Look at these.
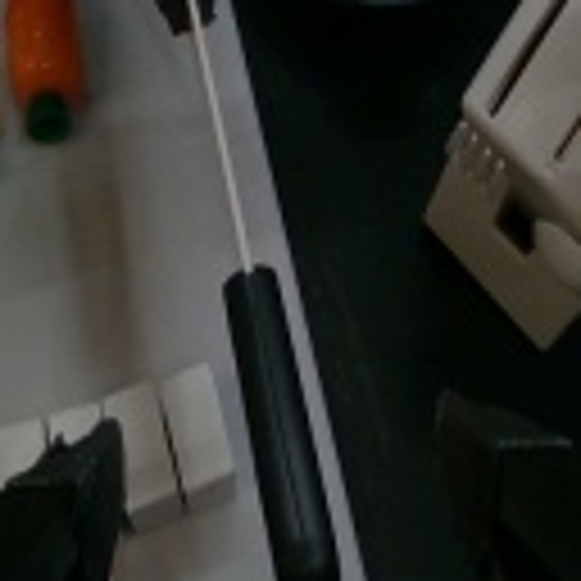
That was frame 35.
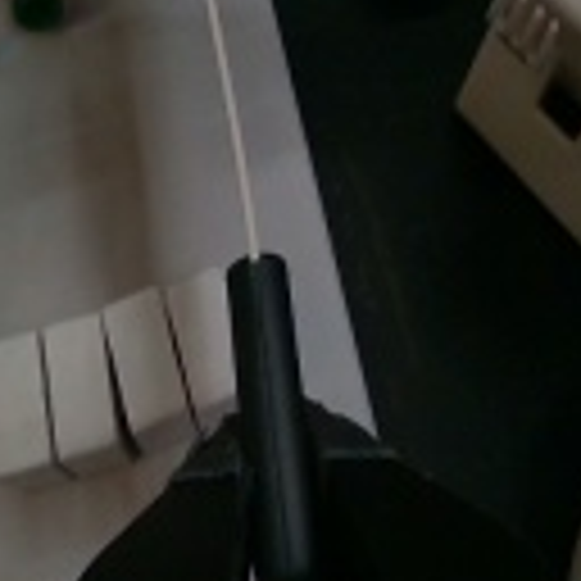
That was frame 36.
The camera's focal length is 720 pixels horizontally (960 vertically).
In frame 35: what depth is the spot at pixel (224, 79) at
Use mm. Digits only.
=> 364
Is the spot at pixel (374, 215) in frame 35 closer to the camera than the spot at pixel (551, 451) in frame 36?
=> no
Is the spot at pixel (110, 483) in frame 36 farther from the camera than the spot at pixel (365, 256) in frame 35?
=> no
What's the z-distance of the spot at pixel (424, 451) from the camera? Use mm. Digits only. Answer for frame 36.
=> 280
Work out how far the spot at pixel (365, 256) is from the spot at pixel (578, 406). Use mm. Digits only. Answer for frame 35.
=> 108
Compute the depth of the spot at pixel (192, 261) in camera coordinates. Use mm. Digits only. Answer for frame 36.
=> 295
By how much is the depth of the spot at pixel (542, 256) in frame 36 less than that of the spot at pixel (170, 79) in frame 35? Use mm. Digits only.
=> 60
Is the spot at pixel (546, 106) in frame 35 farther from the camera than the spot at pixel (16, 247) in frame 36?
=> no
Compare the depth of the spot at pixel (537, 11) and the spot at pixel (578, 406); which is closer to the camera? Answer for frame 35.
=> spot at pixel (537, 11)
